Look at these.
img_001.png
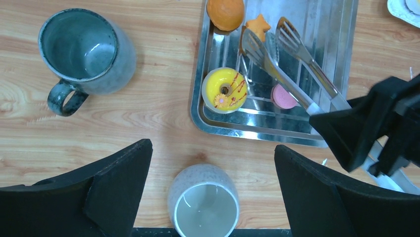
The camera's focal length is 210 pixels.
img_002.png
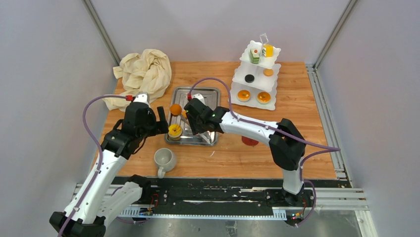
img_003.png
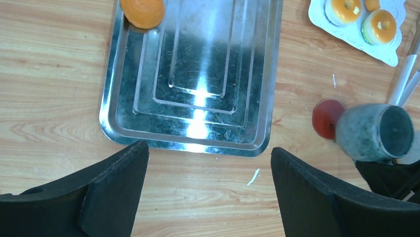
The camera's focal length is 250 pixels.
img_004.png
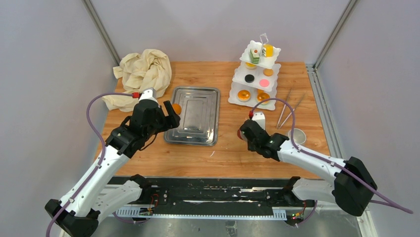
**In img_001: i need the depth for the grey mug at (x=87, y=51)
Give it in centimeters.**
Approximately 30.1 centimeters.

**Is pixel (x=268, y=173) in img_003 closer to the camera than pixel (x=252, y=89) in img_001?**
No.

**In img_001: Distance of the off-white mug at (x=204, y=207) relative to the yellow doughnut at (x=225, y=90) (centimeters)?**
Approximately 18.1 centimeters.

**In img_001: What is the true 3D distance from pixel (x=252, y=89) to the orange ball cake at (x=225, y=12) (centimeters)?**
Approximately 12.3 centimeters.

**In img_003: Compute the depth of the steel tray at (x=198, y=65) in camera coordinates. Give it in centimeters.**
Approximately 37.6 centimeters.

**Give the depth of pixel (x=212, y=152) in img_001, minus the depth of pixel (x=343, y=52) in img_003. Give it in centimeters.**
-14.5 centimeters.

